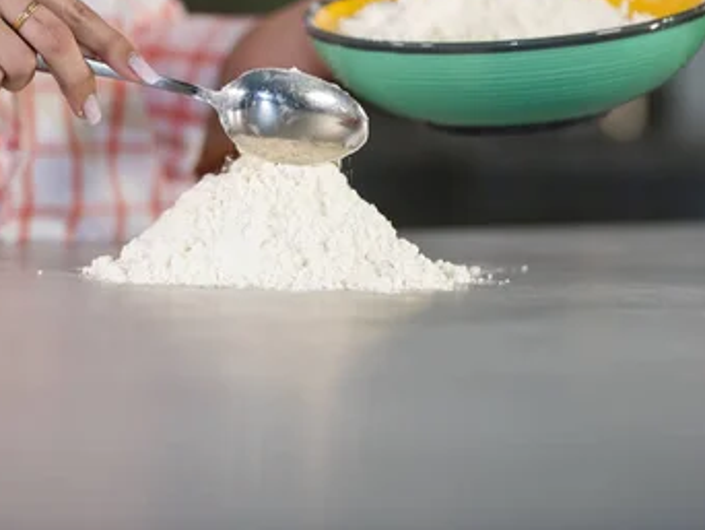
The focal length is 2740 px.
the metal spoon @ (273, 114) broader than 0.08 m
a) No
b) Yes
a)
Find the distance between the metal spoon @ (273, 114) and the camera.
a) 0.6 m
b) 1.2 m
b)
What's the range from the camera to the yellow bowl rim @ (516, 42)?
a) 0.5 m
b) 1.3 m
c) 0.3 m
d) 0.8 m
b)
